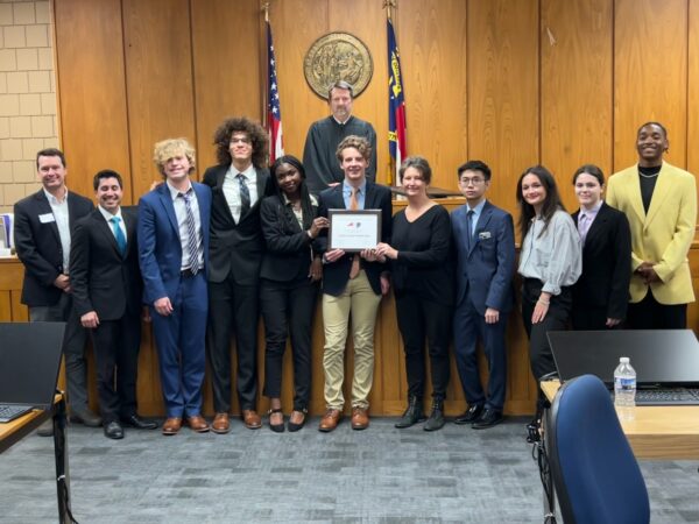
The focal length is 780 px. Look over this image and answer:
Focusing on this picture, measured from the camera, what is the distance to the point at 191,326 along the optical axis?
455 cm

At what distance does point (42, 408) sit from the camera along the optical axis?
2.66 metres

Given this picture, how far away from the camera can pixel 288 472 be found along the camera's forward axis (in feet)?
12.7

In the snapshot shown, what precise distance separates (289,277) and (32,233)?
1.55 meters

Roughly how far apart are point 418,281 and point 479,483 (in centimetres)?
129

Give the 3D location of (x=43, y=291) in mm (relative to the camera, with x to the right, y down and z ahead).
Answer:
(-1811, 176, 4602)

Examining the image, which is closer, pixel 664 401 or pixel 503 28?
pixel 664 401

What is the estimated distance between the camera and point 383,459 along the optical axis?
405 centimetres

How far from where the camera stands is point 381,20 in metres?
6.53

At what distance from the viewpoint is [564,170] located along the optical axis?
21.5 ft

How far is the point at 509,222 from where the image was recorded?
4.45 m

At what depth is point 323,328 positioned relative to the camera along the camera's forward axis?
472cm

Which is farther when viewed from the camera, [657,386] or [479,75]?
[479,75]

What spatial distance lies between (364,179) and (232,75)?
258 cm

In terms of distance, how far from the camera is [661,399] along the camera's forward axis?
8.46 ft

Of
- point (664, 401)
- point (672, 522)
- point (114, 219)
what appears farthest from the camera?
point (114, 219)

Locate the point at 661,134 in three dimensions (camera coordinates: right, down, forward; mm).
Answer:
(1763, -722, 4395)

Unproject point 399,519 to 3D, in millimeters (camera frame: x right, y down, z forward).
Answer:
(208, 1085, 3266)

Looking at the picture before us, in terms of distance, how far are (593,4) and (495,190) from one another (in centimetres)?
171

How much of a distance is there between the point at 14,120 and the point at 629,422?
664 centimetres

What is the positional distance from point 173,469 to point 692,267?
10.6 ft

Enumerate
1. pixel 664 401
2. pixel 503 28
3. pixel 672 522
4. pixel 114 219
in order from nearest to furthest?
1. pixel 664 401
2. pixel 672 522
3. pixel 114 219
4. pixel 503 28

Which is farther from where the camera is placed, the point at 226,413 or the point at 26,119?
the point at 26,119
